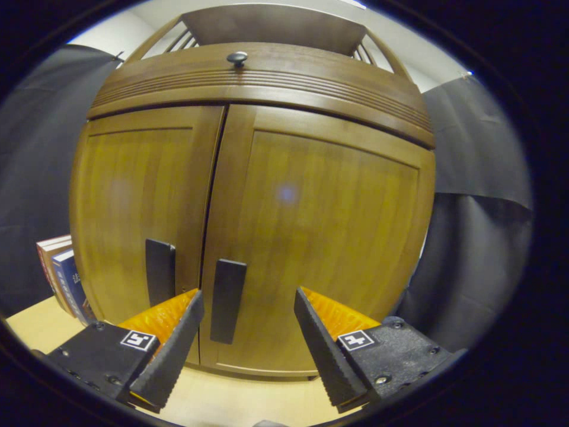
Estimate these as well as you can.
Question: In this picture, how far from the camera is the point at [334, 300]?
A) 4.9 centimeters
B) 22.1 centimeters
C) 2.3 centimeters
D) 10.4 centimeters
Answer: B

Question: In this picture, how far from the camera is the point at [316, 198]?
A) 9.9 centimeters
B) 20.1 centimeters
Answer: B

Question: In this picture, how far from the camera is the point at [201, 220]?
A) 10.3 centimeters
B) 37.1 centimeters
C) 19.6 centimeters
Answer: C

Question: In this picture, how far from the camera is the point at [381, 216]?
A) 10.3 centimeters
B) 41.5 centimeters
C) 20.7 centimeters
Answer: C

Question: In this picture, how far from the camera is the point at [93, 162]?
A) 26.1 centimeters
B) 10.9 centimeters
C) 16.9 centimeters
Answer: C

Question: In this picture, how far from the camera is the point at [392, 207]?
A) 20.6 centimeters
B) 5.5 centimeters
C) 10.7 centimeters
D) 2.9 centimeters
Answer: A

